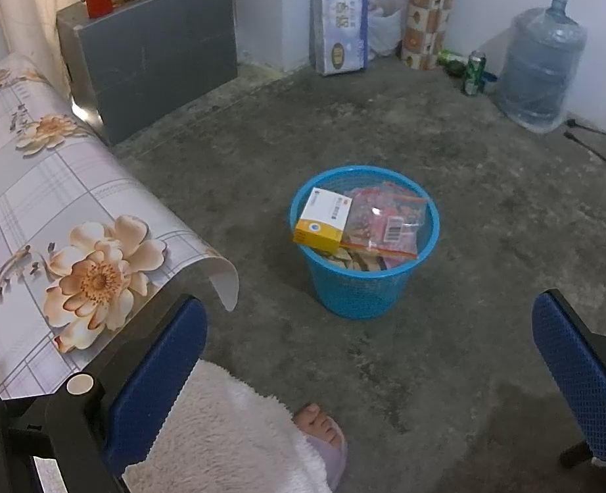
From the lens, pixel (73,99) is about 1219 mm away.
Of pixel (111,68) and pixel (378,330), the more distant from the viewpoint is pixel (111,68).
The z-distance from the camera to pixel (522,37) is 1057 mm.
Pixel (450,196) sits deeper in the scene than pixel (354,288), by 339 mm.
